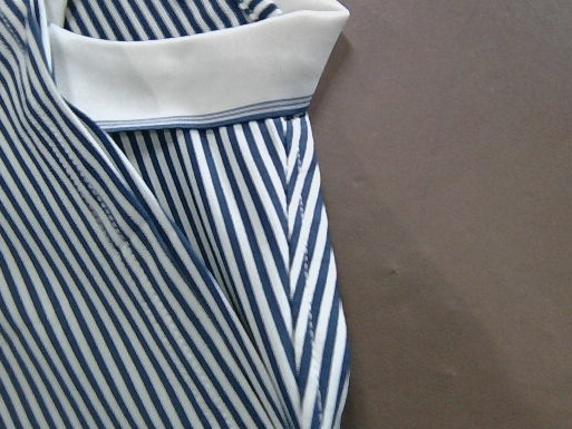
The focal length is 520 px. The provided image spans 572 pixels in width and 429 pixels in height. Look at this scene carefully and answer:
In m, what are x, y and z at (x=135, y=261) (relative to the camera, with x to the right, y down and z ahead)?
(-0.056, 0.018, 0.192)

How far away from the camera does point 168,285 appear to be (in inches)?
7.42

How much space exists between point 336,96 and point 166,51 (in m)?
0.071

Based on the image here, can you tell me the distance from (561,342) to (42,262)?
0.627 feet

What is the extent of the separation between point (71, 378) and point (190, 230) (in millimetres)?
69

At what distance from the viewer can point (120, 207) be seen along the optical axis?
194mm

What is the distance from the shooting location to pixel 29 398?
19.0 cm

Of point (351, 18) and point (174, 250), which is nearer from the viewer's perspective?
point (174, 250)

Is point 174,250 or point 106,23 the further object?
point 106,23

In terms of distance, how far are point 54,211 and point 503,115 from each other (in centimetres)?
17.6

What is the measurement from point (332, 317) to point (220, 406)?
0.163ft

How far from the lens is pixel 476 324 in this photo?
186mm

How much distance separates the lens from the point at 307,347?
0.173 metres

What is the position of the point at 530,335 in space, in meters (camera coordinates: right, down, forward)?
(0.085, 0.042, 0.183)

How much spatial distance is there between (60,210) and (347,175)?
112 millimetres

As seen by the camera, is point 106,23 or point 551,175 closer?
point 551,175

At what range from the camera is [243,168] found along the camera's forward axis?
19.1 cm

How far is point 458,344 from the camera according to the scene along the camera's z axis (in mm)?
186

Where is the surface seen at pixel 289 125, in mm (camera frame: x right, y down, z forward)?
(1, -34, 194)

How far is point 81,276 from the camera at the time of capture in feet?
0.636

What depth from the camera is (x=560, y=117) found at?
19.4 cm
